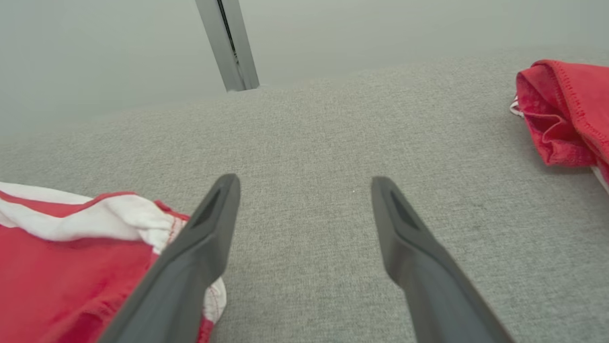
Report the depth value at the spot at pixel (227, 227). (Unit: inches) 3.6 in
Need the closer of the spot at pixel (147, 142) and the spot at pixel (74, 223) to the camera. The spot at pixel (74, 223)
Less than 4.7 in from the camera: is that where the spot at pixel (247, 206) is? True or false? False
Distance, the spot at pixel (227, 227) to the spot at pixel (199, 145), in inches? 8.6 in
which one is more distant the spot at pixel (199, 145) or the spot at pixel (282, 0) The spot at pixel (282, 0)
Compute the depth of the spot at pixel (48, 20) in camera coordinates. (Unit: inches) 23.5 in
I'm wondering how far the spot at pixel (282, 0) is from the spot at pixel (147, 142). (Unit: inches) 16.3 in
